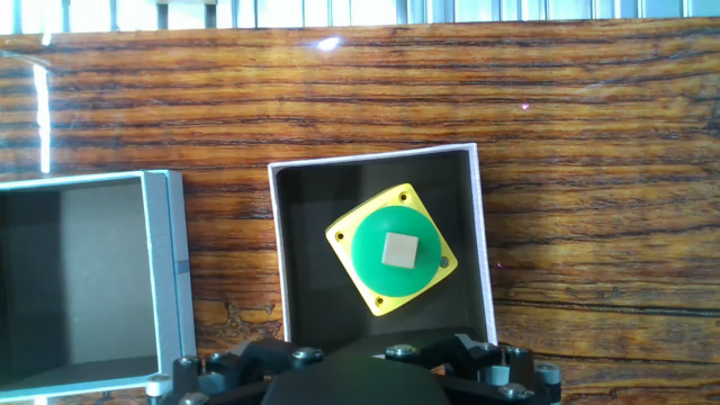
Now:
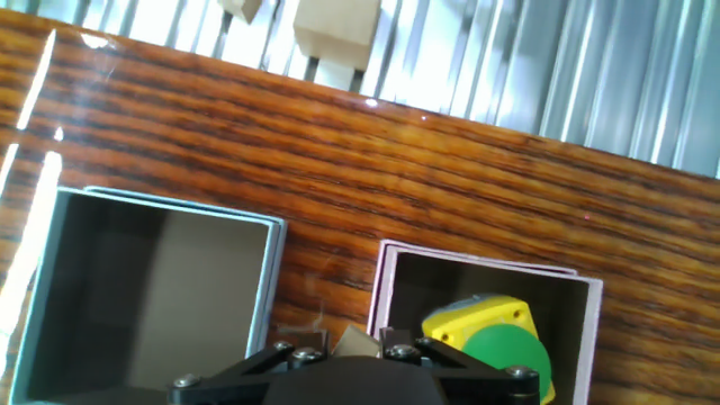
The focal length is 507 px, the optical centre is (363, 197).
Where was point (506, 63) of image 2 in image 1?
out of view
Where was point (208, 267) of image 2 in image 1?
[115, 236]
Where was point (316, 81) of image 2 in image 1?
[170, 27]
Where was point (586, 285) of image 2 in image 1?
[466, 152]
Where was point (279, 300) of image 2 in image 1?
[195, 249]
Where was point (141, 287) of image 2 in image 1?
[57, 271]
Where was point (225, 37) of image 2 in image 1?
[69, 7]
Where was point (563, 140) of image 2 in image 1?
[430, 21]
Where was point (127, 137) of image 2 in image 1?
[4, 133]
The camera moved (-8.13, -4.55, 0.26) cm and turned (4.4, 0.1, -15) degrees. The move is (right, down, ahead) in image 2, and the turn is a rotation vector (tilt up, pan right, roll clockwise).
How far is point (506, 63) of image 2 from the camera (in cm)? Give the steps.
Same point in image 1: out of view, so can't triangulate
Estimated depth ≈ 43.1 cm
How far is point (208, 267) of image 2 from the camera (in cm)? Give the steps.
Same point in image 1: (115, 236)
Lens distortion: small
Without the rotation = (115, 236) rotated by (-4.4, -0.1, 15) degrees = (106, 209)
Disparity in x = 106 − 208 = -102 px
Pixels from centre = 106 − 363 = -257 px
Depth = (focal length × move right − pixels from centre × move ahead) ÷ disparity = (507 × (-8.13) − (-257) × 0.26) ÷ (-102) = (-4121.91 − (-66.82)) ÷ (-102) = -4055.09 ÷ (-102) = 39.8 cm
